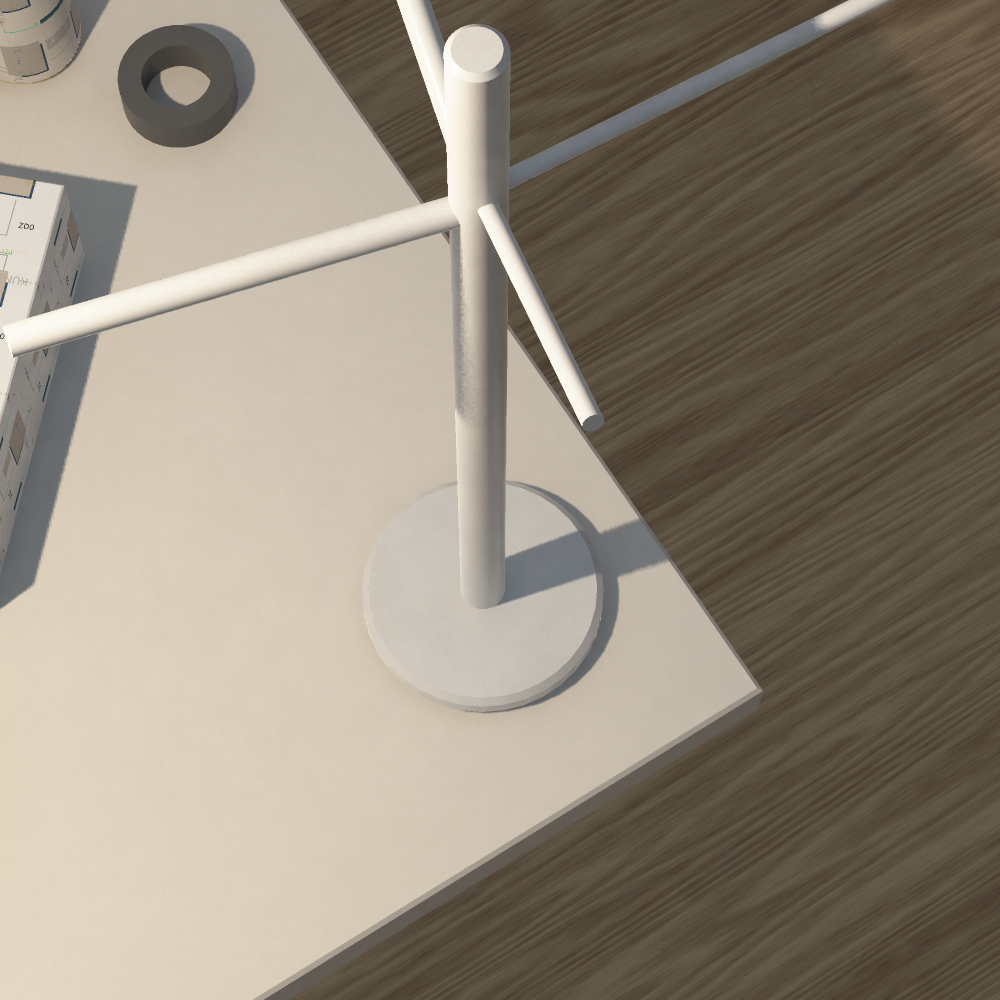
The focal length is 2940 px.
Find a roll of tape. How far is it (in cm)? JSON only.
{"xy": [162, 57], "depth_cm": 135.6}
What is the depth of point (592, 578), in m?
1.263
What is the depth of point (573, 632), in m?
1.254
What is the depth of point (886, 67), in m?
2.338
